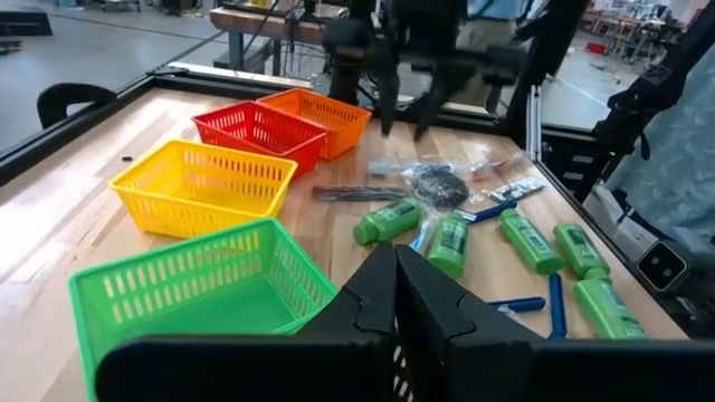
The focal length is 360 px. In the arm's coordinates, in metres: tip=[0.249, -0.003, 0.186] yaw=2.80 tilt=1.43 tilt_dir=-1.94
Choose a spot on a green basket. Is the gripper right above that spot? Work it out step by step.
Green basket: at (235, 280)
Spot straight below the gripper: below the picture
Gap right in the picture ≈ -0.099 m
Gap up in the picture ≈ 0.167 m
Picture right, in the arm's axes = (cos(yaw), sin(yaw)) = (cos(2.80), sin(2.80)) = (-0.942, 0.335)
Picture up, in the arm's axes = (-sin(yaw), cos(yaw)) = (-0.335, -0.942)
Move = gap right · picture right + gap up · picture up = -0.099 · (-0.942, 0.335) + 0.167 · (-0.335, -0.942) = (0.037, -0.190) m
Goal = tip + move = (0.249, -0.003) + (0.037, -0.190) = (0.286, -0.193) m
Distance to move = √(0.037² + (-0.190)²) = 0.194 m
Lined up (within 0.02 m)? 0.194 ≥ 0.02, so no
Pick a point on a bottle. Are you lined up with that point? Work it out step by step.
Bottle: at (544, 261)
Spot straight below the gripper: below the picture
Gap right in the picture ≈ 0.221 m
Gap up in the picture ≈ 0.239 m
Picture right, in the arm's axes = (cos(yaw), sin(yaw)) = (cos(2.80), sin(2.80)) = (-0.942, 0.335)
Picture up, in the arm's axes = (-sin(yaw), cos(yaw)) = (-0.335, -0.942)
Move = gap right · picture right + gap up · picture up = 0.221 · (-0.942, 0.335) + 0.239 · (-0.335, -0.942) = (-0.288, -0.151) m
Goal = tip + move = (0.249, -0.003) + (-0.288, -0.151) = (-0.039, -0.154) m
Distance to move = √((-0.288)² + (-0.151)²) = 0.325 m
Lined up (within 0.02 m)? 0.325 ≥ 0.02, so no
